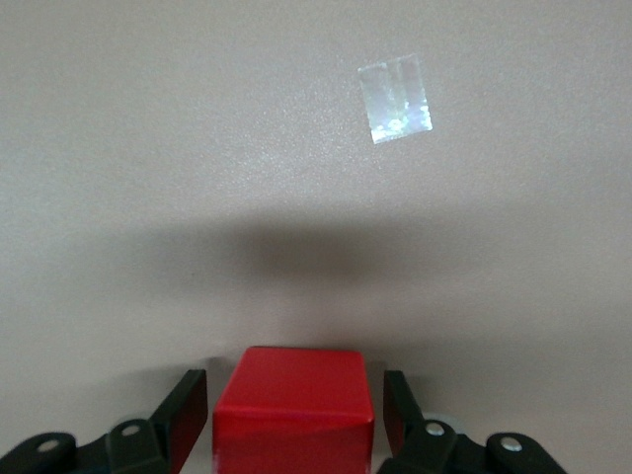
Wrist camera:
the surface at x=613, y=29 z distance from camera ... 0.146 metres
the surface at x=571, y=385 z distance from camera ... 0.163 metres
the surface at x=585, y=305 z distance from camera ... 0.159 metres
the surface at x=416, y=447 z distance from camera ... 0.101 metres
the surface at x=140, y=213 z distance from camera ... 0.156 metres
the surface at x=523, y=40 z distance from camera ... 0.147 metres
